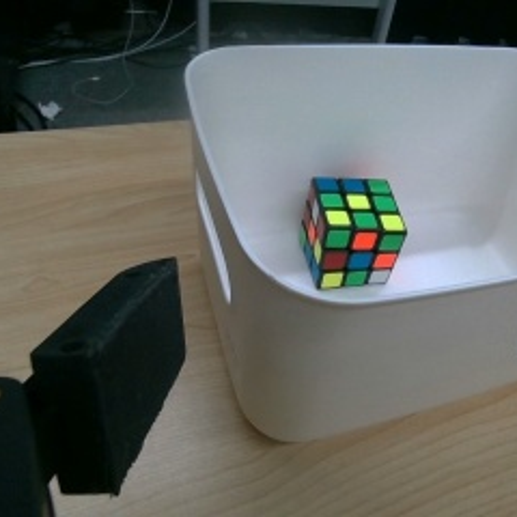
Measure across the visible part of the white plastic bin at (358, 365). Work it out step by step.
Actual size ~ 21.5 cm
Edges: (454, 48), (492, 386)
Size in the image = sqrt((492 - 454)**2 + (386 - 48)**2) = 340 px
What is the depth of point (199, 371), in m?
0.286
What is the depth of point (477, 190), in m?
0.395
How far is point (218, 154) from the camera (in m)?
0.287
